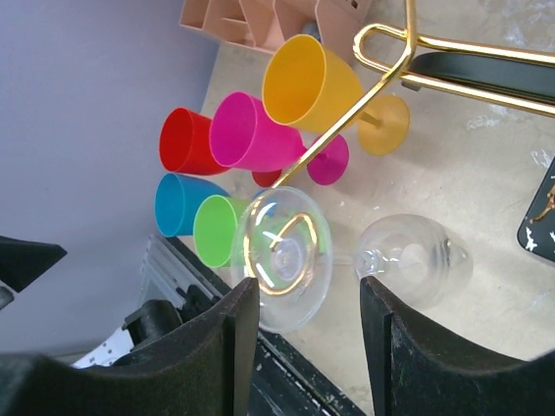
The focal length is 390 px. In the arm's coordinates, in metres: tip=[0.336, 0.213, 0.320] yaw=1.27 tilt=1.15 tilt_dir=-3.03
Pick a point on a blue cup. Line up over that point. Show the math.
Blue cup: pixel (171, 198)
Going straight down, the gripper lands at: (333, 281)
Gap right in the image ≈ -0.399 m
Gap up in the image ≈ 0.113 m
Image right, in the arm's axes = (cos(yaw), sin(yaw)) = (cos(1.27), sin(1.27)) = (0.296, 0.955)
Image up, in the arm's axes = (-sin(yaw), cos(yaw)) = (-0.955, 0.296)
Move = gap right × image right + gap up × image up = -0.399 × (0.296, 0.955) + 0.113 × (-0.955, 0.296) = (-0.226, -0.348) m
New position = tip + move = (0.336, 0.213) + (-0.226, -0.348) = (0.110, -0.135) m
Length of the move = √((-0.226)² + (-0.348)²) = 0.415 m
Lined up to begin with (within 0.02 m)? 0.415 ≥ 0.02, so no
